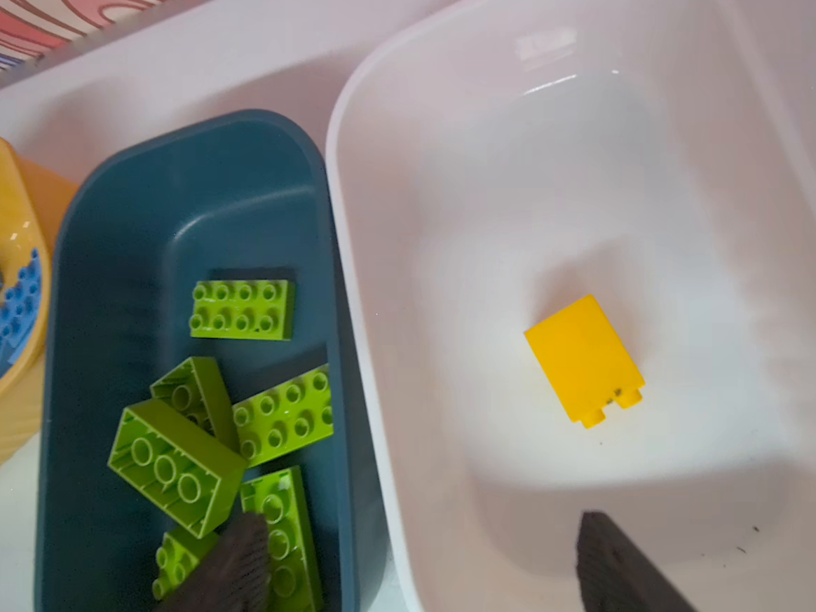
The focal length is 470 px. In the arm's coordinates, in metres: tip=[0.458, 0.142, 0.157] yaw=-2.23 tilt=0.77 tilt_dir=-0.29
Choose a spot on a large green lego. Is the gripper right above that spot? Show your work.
Large green lego: pixel (271, 495)
Going straight down, the gripper lands at: (509, 453)
Offset right in the image ≈ -0.119 m
Offset up in the image ≈ -0.020 m
Image right, in the arm's axes = (cos(yaw), sin(yaw)) = (cos(-2.23), sin(-2.23)) = (-0.612, -0.790)
Image up, in the arm's axes = (-sin(yaw), cos(yaw)) = (0.790, -0.612)
Move = offset right × image right + offset up × image up = -0.119 × (-0.612, -0.790) + (-0.020) × (0.790, -0.612) = (0.057, 0.106) m
Goal = tip + move = (0.458, 0.142) + (0.057, 0.106) = (0.515, 0.248) m
Length of the move = √(0.057² + 0.106²) = 0.120 m
Lined up (within 0.02 m)? 0.120 ≥ 0.02, so no
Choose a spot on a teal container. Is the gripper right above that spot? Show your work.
Teal container: pixel (211, 203)
Going straight down, the gripper lands at: (509, 453)
Offset right in the image ≈ -0.173 m
Offset up in the image ≈ 0.135 m
Image right, in the arm's axes = (cos(yaw), sin(yaw)) = (cos(-2.23), sin(-2.23)) = (-0.612, -0.790)
Image up, in the arm's axes = (-sin(yaw), cos(yaw)) = (0.790, -0.612)
Move = offset right × image right + offset up × image up = -0.173 × (-0.612, -0.790) + 0.135 × (0.790, -0.612) = (0.213, 0.054) m
Goal = tip + move = (0.458, 0.142) + (0.213, 0.054) = (0.671, 0.196) m
Length of the move = √(0.213² + 0.054²) = 0.220 m
Lined up (within 0.02 m)? 0.220 ≥ 0.02, so no
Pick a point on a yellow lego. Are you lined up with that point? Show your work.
Yellow lego: pixel (594, 375)
Going straight down, the gripper lands at: (509, 453)
Offset right in the image ≈ 0.040 m
Offset up in the image ≈ 0.033 m
Image right, in the arm's axes = (cos(yaw), sin(yaw)) = (cos(-2.23), sin(-2.23)) = (-0.612, -0.790)
Image up, in the arm's axes = (-sin(yaw), cos(yaw)) = (0.790, -0.612)
Move = offset right × image right + offset up × image up = 0.040 × (-0.612, -0.790) + 0.033 × (0.790, -0.612) = (0.002, -0.052) m
Goal = tip + move = (0.458, 0.142) + (0.002, -0.052) = (0.460, 0.090) m
Length of the move = √(0.002² + (-0.052)²) = 0.052 m
Lined up (within 0.02 m)? 0.052 ≥ 0.02, so no
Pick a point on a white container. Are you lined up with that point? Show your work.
White container: pixel (561, 151)
Going straight down, the gripper lands at: (509, 453)
Offset right in the image ≈ 0.035 m
Offset up in the image ≈ 0.137 m
Image right, in the arm's axes = (cos(yaw), sin(yaw)) = (cos(-2.23), sin(-2.23)) = (-0.612, -0.790)
Image up, in the arm's axes = (-sin(yaw), cos(yaw)) = (0.790, -0.612)
Move = offset right × image right + offset up × image up = 0.035 × (-0.612, -0.790) + 0.137 × (0.790, -0.612) = (0.087, -0.111) m
Goal = tip + move = (0.458, 0.142) + (0.087, -0.111) = (0.545, 0.031) m
Length of the move = √(0.087² + (-0.111)²) = 0.141 m
Lined up (within 0.02 m)? 0.141 ≥ 0.02, so no
